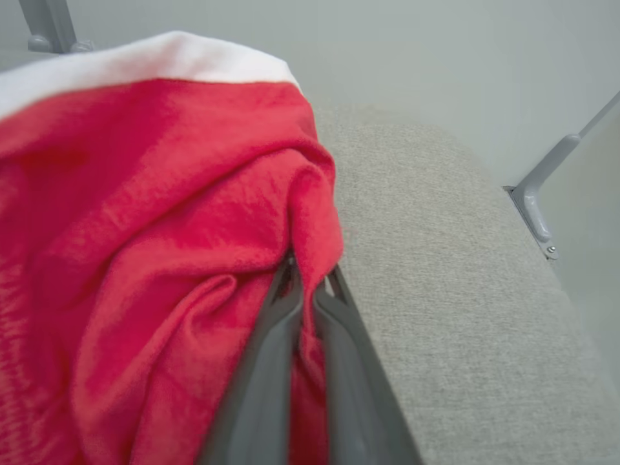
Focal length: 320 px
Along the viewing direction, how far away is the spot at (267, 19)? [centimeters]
46.6 centimeters, roughly.
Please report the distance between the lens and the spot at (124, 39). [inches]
Roughly 18.2 inches.
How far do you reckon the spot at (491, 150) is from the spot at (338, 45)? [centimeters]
Looks like 41.6 centimeters.
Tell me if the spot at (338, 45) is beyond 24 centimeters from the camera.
Yes
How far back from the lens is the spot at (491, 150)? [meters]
Its depth is about 0.701 meters.
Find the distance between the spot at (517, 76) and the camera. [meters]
About 0.574 meters.
